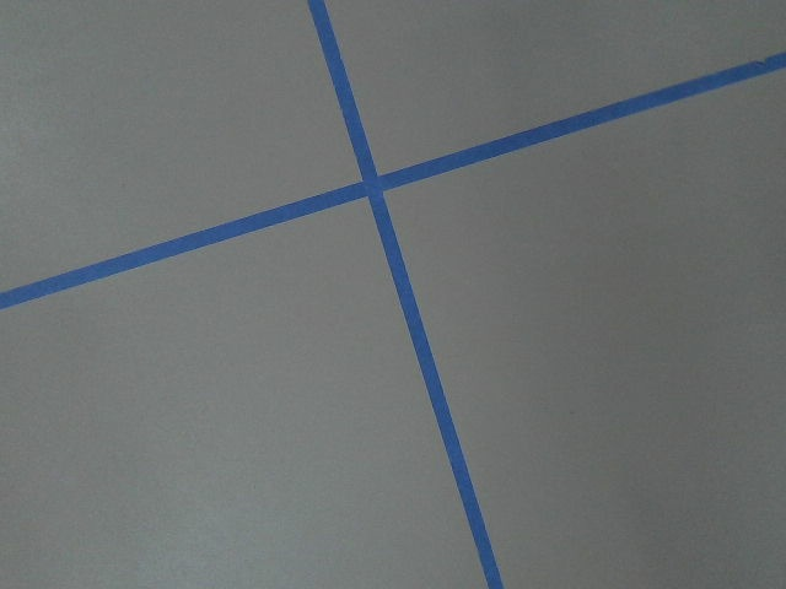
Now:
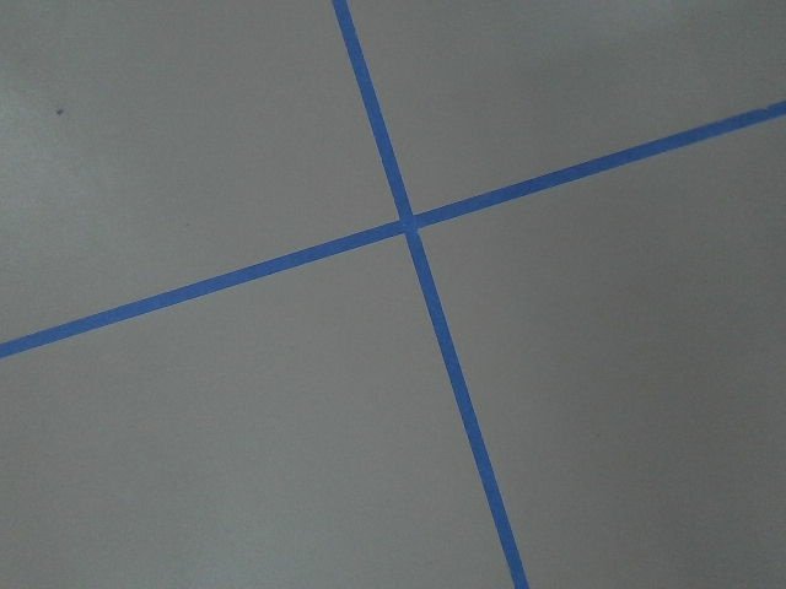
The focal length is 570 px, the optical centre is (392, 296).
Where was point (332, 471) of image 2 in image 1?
[290, 454]
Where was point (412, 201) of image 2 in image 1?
[376, 161]
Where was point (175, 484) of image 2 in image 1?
[119, 469]
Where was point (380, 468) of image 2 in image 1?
[342, 450]
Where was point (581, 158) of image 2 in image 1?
[562, 114]
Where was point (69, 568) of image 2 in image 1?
[7, 560]
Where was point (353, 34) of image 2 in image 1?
out of view
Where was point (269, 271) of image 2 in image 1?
[217, 238]
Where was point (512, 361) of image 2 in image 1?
[484, 336]
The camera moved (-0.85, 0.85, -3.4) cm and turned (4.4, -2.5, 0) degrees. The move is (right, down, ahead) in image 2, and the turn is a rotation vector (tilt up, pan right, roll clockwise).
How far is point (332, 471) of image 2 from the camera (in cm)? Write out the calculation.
Same point in image 1: (290, 454)
Lens distortion: small
Corrected for the turn = (290, 454) rotated by (-4.4, 2.5, 0) degrees = (313, 501)
Disparity in y = 501 − 471 = 30 px
Pixels from centre = 501 − 296 = 205 px
Depth = (focal length × move down − pixels from centre × move ahead) / disparity = (570 × 0.85 − 205 × (-3.4)) / 30 = (484.5 − (-697)) / 30 = 1181.5 / 30 = 39.4 cm
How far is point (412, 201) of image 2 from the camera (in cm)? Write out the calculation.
Same point in image 1: (376, 161)
Lens distortion: small
Corrected for the turn = (376, 161) rotated by (-4.4, 2.5, 0) degrees = (401, 207)
Disparity in x = 401 − 412 = -11 px
Pixels from centre = 401 − 392 = 9 px
Depth = (focal length × move right − pixels from centre × move ahead) / disparity = (570 × (-0.85) − 9 × (-3.4)) / (-11) = (-484.5 − (-30.6)) / (-11) = -453.9 / (-11) = 41.3 cm
